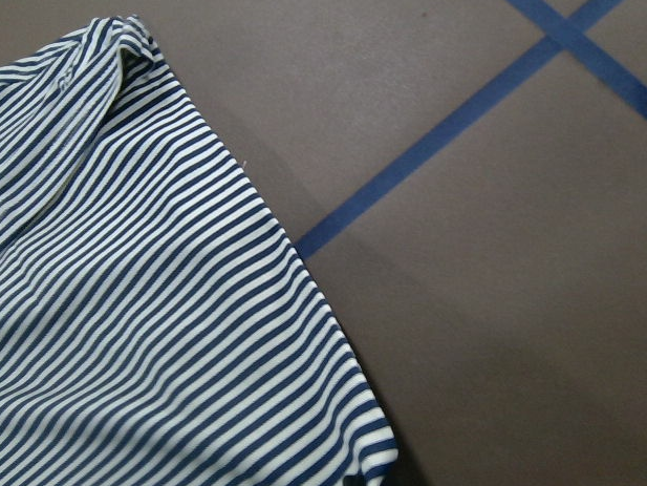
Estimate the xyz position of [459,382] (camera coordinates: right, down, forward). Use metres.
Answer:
(0.054, 0.055, 0.192)

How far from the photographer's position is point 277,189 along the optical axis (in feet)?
0.769

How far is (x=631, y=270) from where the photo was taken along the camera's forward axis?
18.2 cm

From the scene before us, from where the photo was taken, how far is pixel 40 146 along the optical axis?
27.1 centimetres

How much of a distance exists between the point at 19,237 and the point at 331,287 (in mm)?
179

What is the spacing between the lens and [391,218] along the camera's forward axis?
0.214 m

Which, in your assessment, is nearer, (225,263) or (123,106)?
(225,263)

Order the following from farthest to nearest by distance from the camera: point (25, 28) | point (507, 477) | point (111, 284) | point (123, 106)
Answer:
point (25, 28)
point (123, 106)
point (111, 284)
point (507, 477)

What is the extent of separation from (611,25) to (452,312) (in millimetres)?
139

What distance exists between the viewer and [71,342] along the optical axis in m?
0.243

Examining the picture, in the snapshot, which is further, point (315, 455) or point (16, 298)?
point (16, 298)

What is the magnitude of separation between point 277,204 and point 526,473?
153mm

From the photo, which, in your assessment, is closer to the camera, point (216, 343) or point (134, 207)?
point (216, 343)

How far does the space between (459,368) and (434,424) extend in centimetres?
2.4

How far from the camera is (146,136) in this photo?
0.252 meters

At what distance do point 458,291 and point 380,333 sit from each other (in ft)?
0.122

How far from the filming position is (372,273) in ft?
0.694

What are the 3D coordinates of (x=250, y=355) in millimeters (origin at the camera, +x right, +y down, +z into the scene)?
(-32, 48, 209)

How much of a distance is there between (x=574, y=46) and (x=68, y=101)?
25.8 cm

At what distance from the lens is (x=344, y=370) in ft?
0.618

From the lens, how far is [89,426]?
224 millimetres

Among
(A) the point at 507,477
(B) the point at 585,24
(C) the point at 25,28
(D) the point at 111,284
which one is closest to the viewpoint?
(A) the point at 507,477

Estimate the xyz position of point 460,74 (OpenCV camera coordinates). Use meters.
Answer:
(0.062, -0.077, 0.219)
